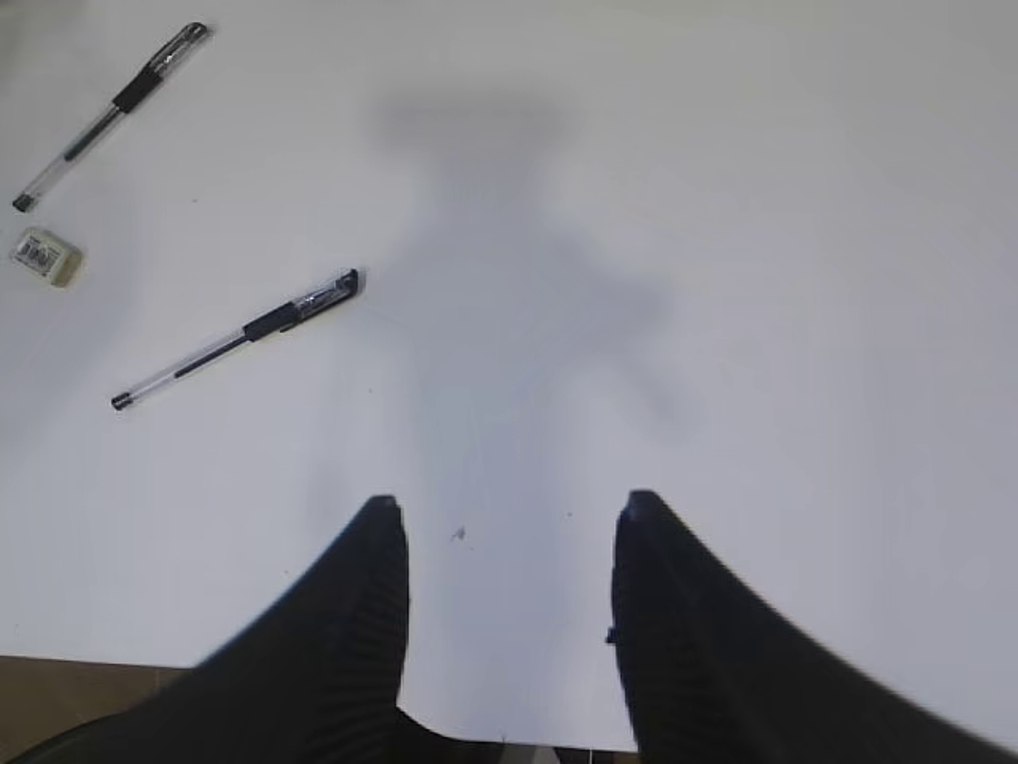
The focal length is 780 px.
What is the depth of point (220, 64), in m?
0.46
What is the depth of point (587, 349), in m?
0.40
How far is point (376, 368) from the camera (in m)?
0.42
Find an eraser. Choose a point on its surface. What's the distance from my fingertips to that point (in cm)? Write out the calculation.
Where the fingertips would meet: at (504, 515), depth ≈ 12.1 cm
Eraser: at (45, 255), depth ≈ 44.1 cm
Ahead = object depth − fingertip depth = 44.1 − 12.1 = 32.0 cm
Right of the fingertips ≈ -26.0 cm
Down from the fingertips ≈ -7.9 cm
Total distance = √(ahead² + right² + down²) = √(32.0² + (-26.0)² + (-7.9)²) = 42.0 cm
